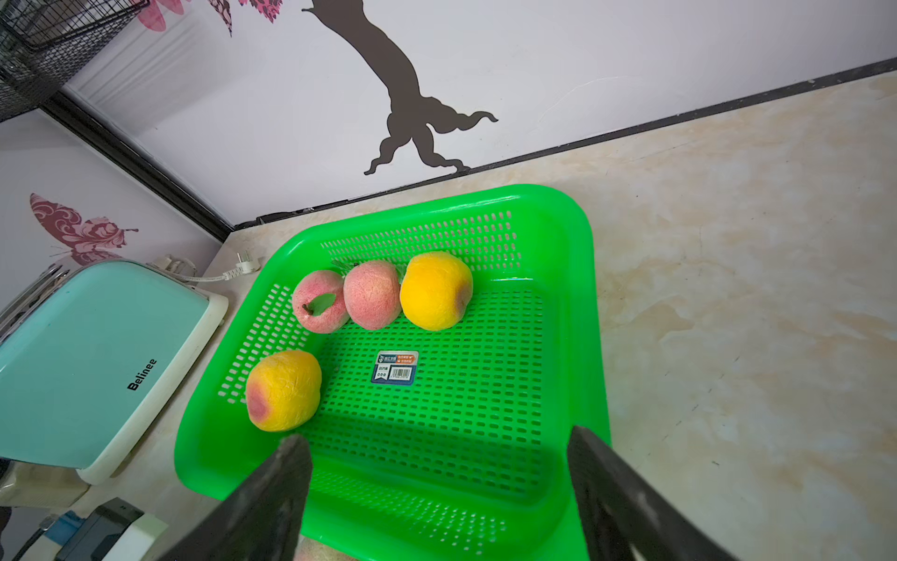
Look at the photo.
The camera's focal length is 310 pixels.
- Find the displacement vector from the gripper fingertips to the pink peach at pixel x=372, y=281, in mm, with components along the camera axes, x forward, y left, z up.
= [246, 73, 41]
